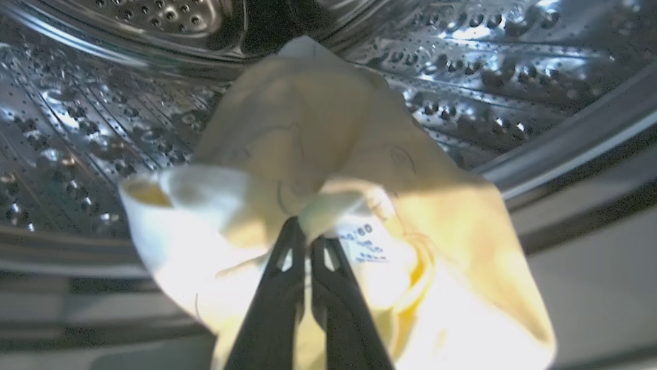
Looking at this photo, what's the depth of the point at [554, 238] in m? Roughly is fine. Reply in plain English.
Around 0.16 meters.
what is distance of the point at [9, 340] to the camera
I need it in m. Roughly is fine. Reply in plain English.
Looks like 0.11 meters.
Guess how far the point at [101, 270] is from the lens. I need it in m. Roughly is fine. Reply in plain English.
That's 0.15 meters.
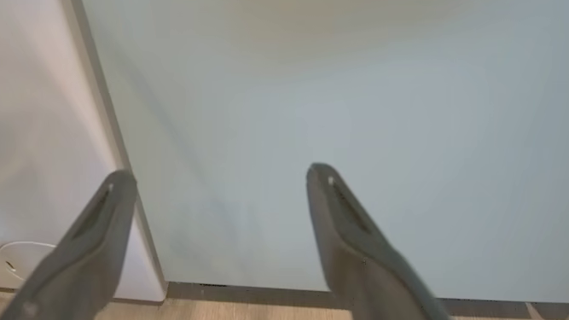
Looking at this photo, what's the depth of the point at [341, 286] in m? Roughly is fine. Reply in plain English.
Around 0.09 meters.
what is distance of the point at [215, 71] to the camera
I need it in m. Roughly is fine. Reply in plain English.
Looks like 0.23 meters.
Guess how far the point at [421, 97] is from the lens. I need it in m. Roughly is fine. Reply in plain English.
That's 0.25 meters.
